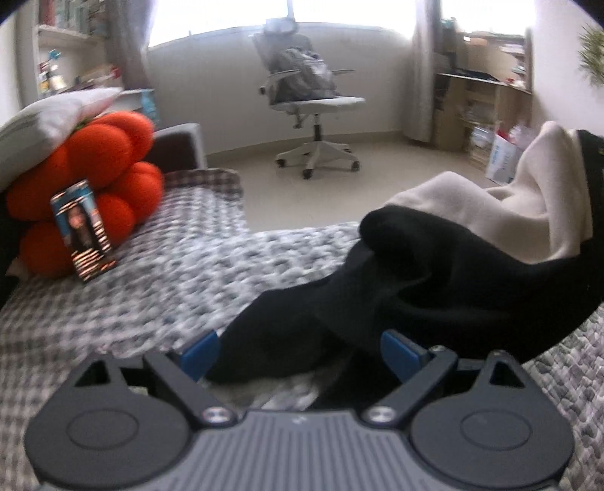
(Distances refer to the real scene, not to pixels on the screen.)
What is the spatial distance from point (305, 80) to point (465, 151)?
5.194 ft

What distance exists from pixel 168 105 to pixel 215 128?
16.98 inches

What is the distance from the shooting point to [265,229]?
1228 mm

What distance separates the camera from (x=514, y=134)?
1.261 m

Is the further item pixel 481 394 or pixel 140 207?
pixel 140 207

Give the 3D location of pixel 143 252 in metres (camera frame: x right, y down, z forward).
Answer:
(-0.257, -0.022, 0.416)

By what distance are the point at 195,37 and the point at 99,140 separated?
74.26 inches

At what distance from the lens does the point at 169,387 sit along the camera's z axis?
0.069 metres

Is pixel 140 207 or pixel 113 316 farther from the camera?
pixel 140 207

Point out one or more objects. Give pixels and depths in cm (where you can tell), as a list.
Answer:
- checked grey bed cover [159,302]: 31.2 cm
- soft black-and-cream fleece garment [434,264]

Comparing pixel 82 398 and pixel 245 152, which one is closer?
pixel 82 398

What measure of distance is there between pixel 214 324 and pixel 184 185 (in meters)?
0.519

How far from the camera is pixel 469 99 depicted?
5.904 ft

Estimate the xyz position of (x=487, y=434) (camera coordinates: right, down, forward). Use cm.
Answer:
(4.3, 3.8, 4.5)

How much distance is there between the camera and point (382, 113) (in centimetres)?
217.3

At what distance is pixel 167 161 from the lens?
64.3 cm

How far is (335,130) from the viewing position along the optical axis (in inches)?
86.20

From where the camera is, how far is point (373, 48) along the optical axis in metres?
1.796
